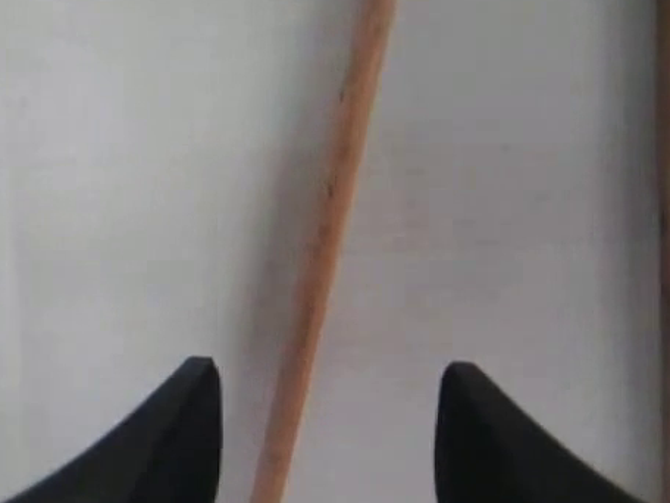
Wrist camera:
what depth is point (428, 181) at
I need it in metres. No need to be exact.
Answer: The depth is 0.15 metres.
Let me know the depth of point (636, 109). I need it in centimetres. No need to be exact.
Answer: Roughly 15 centimetres from the viewpoint.
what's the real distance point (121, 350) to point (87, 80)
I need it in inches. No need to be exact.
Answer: 2 inches or so.
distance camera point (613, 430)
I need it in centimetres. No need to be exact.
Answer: I'd say 16 centimetres.
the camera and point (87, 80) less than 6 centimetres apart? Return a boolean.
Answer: False
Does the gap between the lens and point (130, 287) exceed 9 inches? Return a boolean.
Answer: False
